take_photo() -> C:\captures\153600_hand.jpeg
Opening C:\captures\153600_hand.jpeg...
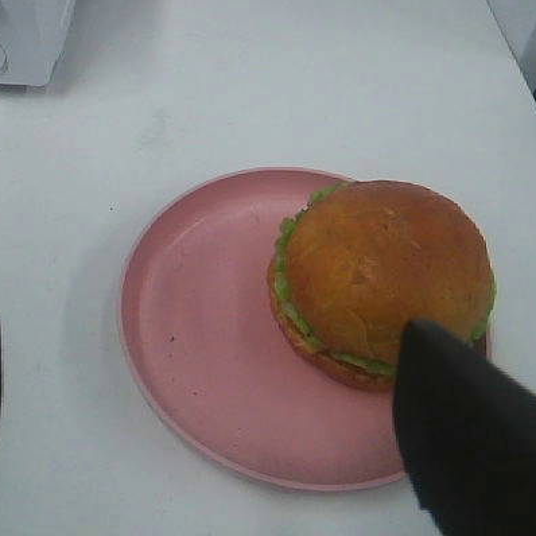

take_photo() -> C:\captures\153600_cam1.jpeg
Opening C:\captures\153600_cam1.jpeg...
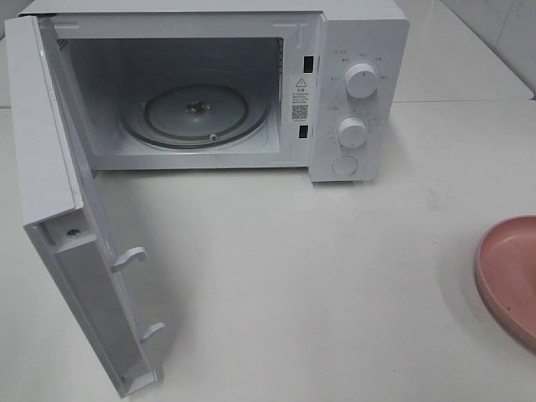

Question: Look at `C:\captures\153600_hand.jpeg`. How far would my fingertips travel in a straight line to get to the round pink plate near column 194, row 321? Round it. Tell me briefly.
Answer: Around 11 inches to the round pink plate near column 194, row 321.

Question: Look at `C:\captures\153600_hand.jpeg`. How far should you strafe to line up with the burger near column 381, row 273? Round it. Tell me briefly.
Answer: Roughly 3 inches to the right for the burger near column 381, row 273.

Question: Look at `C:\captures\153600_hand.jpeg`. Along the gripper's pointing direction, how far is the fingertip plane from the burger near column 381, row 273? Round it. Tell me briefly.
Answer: I'd say 7 inches.

